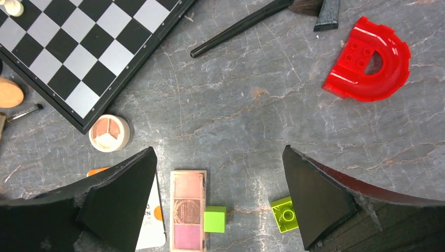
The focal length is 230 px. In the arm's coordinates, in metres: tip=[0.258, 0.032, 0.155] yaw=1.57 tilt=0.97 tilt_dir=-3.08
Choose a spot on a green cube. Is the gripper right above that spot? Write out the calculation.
Green cube: at (214, 219)
Spot straight below the gripper: (230, 148)
Gap right in the image ≈ -0.017 m
Gap up in the image ≈ -0.083 m
Image right, in the arm's axes = (cos(yaw), sin(yaw)) = (cos(1.57), sin(1.57)) = (0.001, 1.000)
Image up, in the arm's axes = (-sin(yaw), cos(yaw)) = (-1.000, 0.001)
Move = gap right × image right + gap up × image up = -0.017 × (0.001, 1.000) + (-0.083) × (-1.000, 0.001) = (0.083, -0.017) m
Goal = tip + move = (0.258, 0.032) + (0.083, -0.017) = (0.341, 0.015) m
Distance to move = √(0.083² + (-0.017)²) = 0.085 m
Lined up (within 0.02 m)? 0.085 ≥ 0.02, so no
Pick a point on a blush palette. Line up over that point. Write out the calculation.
Blush palette: at (187, 216)
Spot straight below the gripper: (230, 148)
Gap right in the image ≈ -0.053 m
Gap up in the image ≈ -0.086 m
Image right, in the arm's axes = (cos(yaw), sin(yaw)) = (cos(1.57), sin(1.57)) = (0.001, 1.000)
Image up, in the arm's axes = (-sin(yaw), cos(yaw)) = (-1.000, 0.001)
Move = gap right × image right + gap up × image up = -0.053 × (0.001, 1.000) + (-0.086) × (-1.000, 0.001) = (0.086, -0.053) m
Goal = tip + move = (0.258, 0.032) + (0.086, -0.053) = (0.344, -0.021) m
Distance to move = √(0.086² + (-0.053)²) = 0.101 m
Already lined up (within 0.02 m)? 0.101 ≥ 0.02, so no
